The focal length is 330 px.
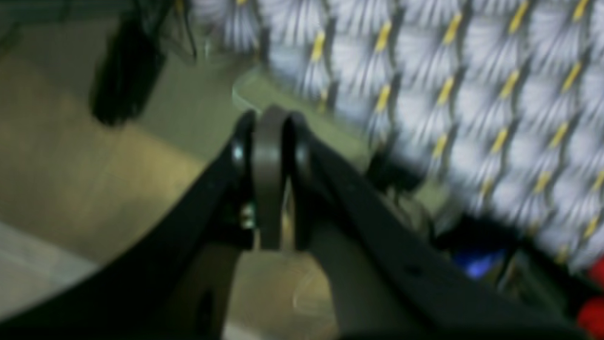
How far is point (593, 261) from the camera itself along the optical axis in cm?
21.1

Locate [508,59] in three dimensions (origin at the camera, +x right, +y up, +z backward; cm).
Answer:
(9.0, 4.8, -14.7)

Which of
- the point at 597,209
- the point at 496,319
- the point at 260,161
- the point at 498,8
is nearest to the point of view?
the point at 496,319

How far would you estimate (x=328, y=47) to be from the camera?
0.138 metres

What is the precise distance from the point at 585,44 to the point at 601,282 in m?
0.152

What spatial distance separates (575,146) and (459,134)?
2.43 inches

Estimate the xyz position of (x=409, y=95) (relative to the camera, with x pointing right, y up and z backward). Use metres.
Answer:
(0.048, 0.034, -0.151)

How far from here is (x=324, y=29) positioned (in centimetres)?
13.5

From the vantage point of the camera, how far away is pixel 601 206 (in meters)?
0.189

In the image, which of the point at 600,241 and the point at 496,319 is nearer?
the point at 496,319

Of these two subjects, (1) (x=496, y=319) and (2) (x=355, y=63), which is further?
(2) (x=355, y=63)

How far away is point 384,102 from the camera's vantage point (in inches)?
6.00

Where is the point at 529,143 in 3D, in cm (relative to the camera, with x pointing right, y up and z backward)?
(11.2, 1.3, -17.0)

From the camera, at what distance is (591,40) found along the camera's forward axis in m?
0.145

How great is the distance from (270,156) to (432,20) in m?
0.097

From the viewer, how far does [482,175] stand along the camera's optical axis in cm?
17.8

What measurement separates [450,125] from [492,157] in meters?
0.031

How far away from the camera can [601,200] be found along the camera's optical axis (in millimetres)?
187

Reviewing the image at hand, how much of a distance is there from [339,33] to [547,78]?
0.097 m

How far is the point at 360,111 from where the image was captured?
0.154m

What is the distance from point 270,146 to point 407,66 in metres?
0.087

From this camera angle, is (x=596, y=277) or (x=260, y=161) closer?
(x=260, y=161)

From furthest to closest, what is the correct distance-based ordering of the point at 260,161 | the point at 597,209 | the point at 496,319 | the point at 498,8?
the point at 597,209, the point at 498,8, the point at 260,161, the point at 496,319
